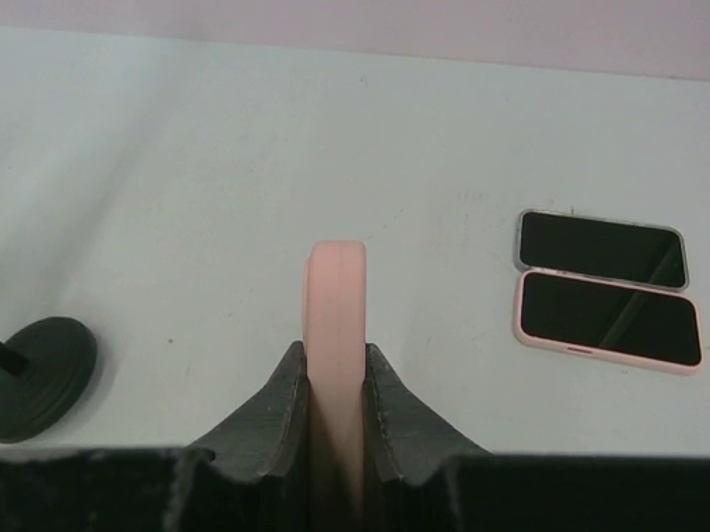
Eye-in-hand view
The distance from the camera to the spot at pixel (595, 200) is 0.56 m.
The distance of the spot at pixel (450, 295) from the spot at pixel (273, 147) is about 0.27 m.
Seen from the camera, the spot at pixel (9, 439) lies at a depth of 0.41 m.
